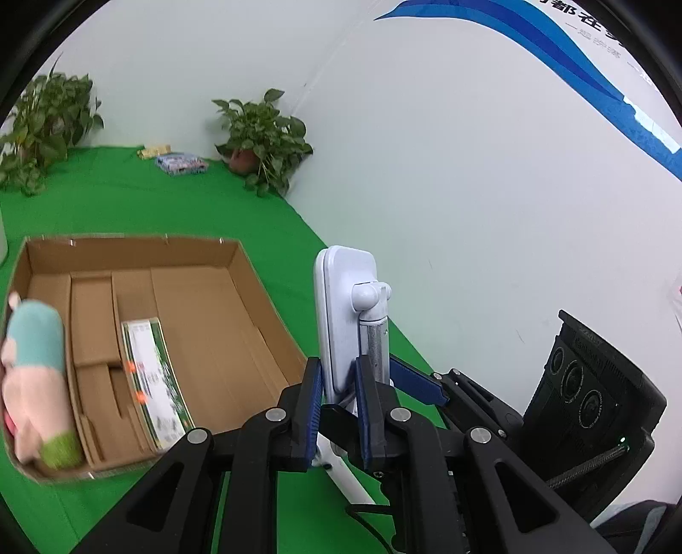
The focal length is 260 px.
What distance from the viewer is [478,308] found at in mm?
696

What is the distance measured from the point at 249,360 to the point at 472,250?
0.651m

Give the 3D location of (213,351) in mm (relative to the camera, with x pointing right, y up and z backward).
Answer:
(-259, -115, -477)

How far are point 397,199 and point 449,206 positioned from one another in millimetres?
183

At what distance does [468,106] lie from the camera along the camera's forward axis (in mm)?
607

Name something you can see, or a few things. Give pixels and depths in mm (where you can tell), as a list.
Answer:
- flat printed packet [154, 375]
- cardboard box [205, 337]: 488 mm
- plush toy [34, 379]
- green table [141, 200]: 666 mm
- phone stand [345, 315]

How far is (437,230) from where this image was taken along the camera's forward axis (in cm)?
74.9

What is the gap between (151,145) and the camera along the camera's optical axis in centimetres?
81.5

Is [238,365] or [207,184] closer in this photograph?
[238,365]

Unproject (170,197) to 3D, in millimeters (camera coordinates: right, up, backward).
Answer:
(-630, 356, -772)

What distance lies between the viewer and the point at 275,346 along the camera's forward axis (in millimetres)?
552

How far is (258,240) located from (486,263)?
746 mm

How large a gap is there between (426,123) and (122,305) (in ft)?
3.241

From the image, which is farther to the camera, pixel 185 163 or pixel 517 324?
pixel 185 163

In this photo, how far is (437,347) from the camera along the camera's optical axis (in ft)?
2.603

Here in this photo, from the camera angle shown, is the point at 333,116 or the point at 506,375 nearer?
the point at 506,375

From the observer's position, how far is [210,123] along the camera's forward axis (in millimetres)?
918

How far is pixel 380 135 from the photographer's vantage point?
823 millimetres
